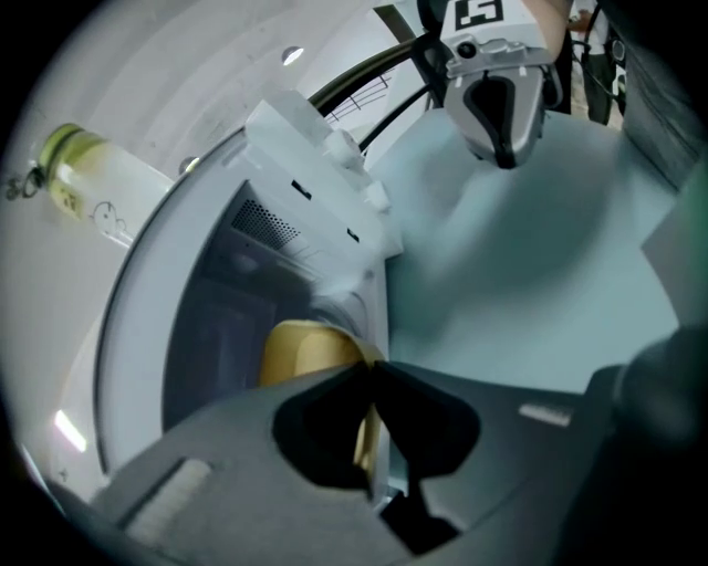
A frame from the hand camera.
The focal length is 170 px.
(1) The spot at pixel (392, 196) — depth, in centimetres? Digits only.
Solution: 35.0
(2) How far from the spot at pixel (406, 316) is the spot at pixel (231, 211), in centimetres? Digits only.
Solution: 24.3
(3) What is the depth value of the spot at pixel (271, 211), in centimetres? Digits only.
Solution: 13.1
